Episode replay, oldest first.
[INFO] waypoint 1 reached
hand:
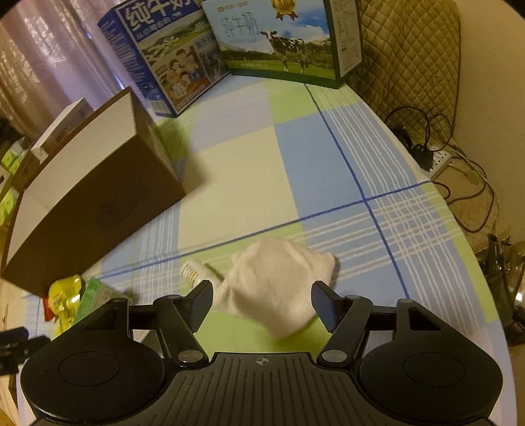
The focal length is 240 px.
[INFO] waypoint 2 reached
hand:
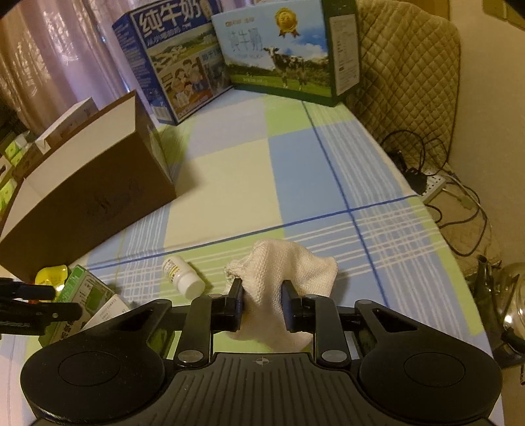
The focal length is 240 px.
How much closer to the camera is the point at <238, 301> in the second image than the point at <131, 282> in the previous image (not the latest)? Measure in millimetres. 175 mm
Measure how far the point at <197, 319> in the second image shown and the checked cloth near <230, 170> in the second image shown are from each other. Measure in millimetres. 288 mm
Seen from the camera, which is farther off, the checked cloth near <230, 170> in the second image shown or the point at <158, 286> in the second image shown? the checked cloth near <230, 170> in the second image shown
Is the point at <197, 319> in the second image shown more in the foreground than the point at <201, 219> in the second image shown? yes
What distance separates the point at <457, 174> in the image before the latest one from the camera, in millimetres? 556 mm
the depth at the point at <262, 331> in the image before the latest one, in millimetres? 212 mm
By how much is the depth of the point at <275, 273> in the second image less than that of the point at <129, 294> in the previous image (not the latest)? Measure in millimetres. 135 mm
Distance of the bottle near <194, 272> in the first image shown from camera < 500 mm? yes
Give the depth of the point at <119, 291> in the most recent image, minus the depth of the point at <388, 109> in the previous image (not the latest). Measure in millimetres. -299 mm
